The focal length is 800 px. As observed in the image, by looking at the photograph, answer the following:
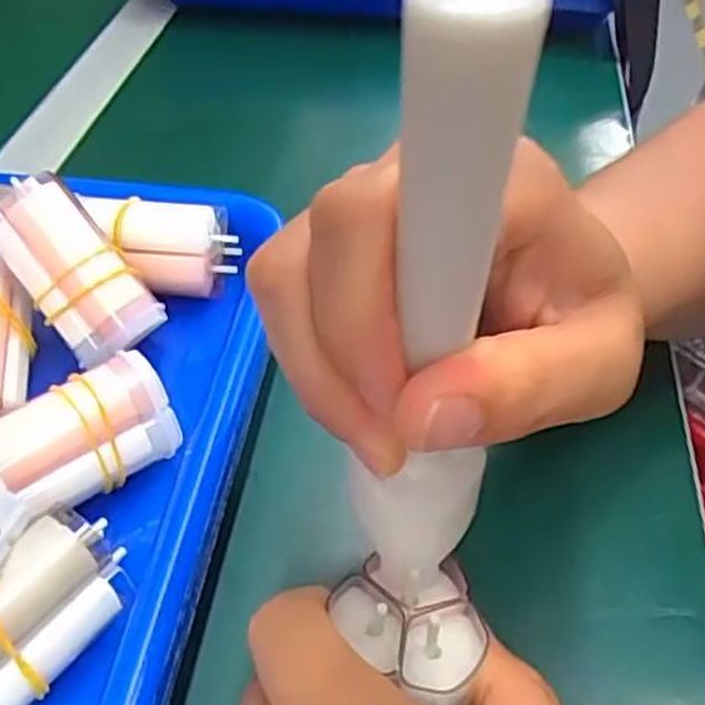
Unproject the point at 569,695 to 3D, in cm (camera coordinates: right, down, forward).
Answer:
(6.5, 10.4, 25.4)

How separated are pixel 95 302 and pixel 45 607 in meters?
0.104

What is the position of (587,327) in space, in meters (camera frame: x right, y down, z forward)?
(0.048, -0.005, 0.171)

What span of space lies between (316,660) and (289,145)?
0.488 m

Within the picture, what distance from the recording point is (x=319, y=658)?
5.97 inches

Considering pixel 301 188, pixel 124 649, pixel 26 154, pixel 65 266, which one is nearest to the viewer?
pixel 124 649

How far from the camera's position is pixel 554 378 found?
0.513ft

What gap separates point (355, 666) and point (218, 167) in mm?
490

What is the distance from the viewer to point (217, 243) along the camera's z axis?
0.982ft

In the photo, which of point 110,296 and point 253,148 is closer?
point 110,296

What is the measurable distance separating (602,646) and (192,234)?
0.197 metres

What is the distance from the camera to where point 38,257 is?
25.8cm

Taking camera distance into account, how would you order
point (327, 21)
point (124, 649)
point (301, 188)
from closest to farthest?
point (124, 649) < point (327, 21) < point (301, 188)

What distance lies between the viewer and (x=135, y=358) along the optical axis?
0.242m

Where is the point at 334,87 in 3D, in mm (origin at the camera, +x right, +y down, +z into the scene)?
(-13, -186, 555)

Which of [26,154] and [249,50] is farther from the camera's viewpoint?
[249,50]

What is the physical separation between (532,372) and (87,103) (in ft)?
1.376

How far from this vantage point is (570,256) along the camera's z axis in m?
0.172

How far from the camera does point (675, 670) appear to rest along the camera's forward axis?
0.252m

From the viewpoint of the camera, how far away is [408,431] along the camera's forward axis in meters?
0.143

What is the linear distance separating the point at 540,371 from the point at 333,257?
4.6cm

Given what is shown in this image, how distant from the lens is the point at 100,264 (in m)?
0.259

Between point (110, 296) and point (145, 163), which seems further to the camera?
point (145, 163)
